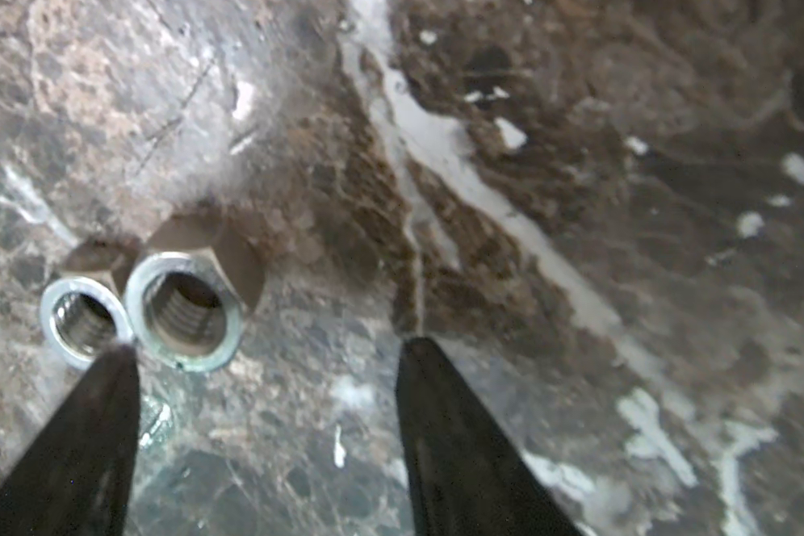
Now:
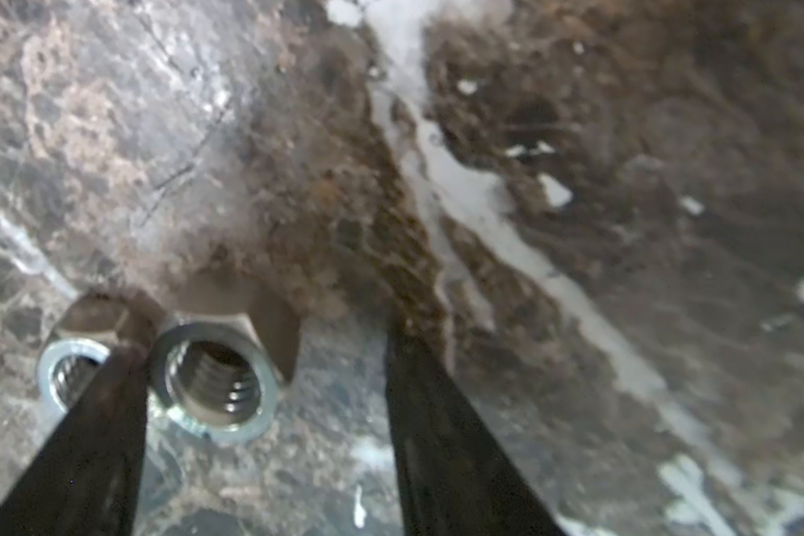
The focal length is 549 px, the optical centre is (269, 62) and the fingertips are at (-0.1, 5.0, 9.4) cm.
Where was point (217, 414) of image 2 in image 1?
[188, 346]
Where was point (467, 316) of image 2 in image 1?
[434, 255]
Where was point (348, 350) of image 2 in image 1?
[325, 291]
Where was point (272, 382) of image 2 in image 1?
[236, 312]
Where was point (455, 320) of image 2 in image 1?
[423, 260]
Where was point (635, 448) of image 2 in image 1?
[594, 383]
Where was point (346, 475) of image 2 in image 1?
[326, 415]
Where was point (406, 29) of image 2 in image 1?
out of view
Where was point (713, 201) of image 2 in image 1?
[656, 140]
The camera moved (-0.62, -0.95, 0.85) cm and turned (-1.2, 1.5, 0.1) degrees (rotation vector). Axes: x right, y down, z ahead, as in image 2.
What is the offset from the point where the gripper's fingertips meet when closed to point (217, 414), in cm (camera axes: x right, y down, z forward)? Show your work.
Same point in image 1: (188, 346)
Lens distortion: small
With the camera's turn undone = (188, 346) rotated by (1.2, -1.5, -0.1) degrees = (175, 333)
Shift in y = 333 - 414 = -81 px
Pixels from centre = 333 - 62 = 271 px
Depth = (focal length * move down - pixels from centre * move ahead) / shift = (549 * (-0.95) - 271 * 0.85) / (-81) = (-521.55 - 230.35) / (-81) = -751.9 / (-81) = 9.3 cm
Right of the camera ~ -0.9 cm
Down from the camera ~ 5.6 cm
Offset = (right, down, depth) - fingertips = (-0.9, 5.6, 9.3) - (-0.1, 5.0, 9.4) = (-0.8, 0.6, -0.1) cm
Between the fingers? yes
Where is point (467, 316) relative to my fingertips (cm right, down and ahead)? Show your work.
Same point in image 1: (434, 255)
Lens distortion: small
With the camera's turn undone = (434, 255) rotated by (1.2, -1.5, -0.1) degrees = (418, 241)
Shift in y = 241 - 316 = -75 px
Pixels from centre = 241 - 62 = 179 px
Depth = (focal length * move down - pixels from centre * move ahead) / shift = (549 * (-0.95) - 179 * 0.85) / (-75) = (-521.55 - 152.15) / (-75) = -673.7 / (-75) = 9.0 cm
Right of the camera ~ 3.3 cm
Down from the camera ~ 3.9 cm
Offset = (right, down, depth) - fingertips = (3.3, 3.9, 9.0) - (-0.1, 5.0, 9.4) = (3.4, -1.1, -0.4) cm
Between the fingers? maybe
